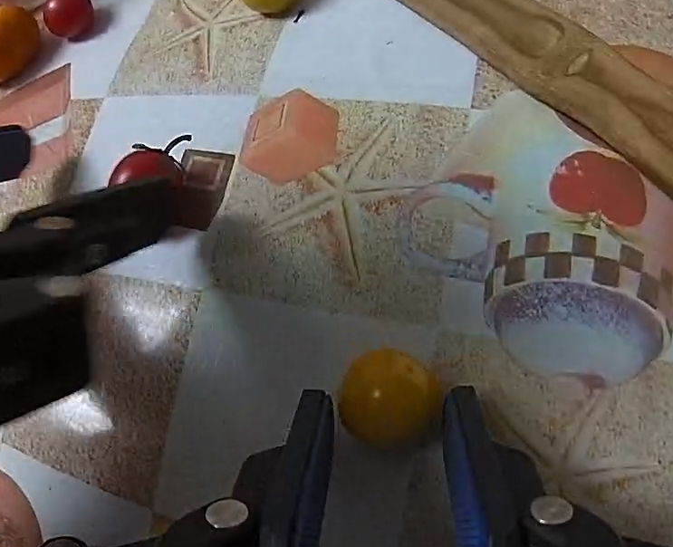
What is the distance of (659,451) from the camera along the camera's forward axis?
0.364 ft

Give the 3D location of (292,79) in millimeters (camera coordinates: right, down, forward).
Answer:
(-15, -61, 168)

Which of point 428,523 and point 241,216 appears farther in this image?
point 241,216

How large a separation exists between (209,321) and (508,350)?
0.259 ft

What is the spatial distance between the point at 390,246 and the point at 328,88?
56 mm

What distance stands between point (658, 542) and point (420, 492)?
60 millimetres

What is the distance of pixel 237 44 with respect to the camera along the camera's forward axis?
178 millimetres

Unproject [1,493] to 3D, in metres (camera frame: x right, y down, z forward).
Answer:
(-0.113, 0.073, 0.152)

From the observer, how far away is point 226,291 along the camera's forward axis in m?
0.151

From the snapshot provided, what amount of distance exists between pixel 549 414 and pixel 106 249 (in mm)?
108

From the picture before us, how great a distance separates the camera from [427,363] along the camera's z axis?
0.132 meters

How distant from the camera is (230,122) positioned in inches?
6.64

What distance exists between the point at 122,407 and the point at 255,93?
103mm

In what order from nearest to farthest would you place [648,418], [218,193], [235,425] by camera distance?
[648,418], [235,425], [218,193]

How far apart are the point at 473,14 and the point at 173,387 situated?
13.8 centimetres

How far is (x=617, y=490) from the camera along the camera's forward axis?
111 mm

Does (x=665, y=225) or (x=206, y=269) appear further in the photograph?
(x=206, y=269)

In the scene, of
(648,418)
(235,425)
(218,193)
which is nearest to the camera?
(648,418)

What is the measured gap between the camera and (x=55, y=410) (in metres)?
0.155

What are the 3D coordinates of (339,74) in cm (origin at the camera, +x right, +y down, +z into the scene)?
(0.0, -6.1, 16.4)

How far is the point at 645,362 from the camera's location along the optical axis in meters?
0.118

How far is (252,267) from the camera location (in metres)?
0.152

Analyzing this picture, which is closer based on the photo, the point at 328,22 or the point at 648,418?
the point at 648,418
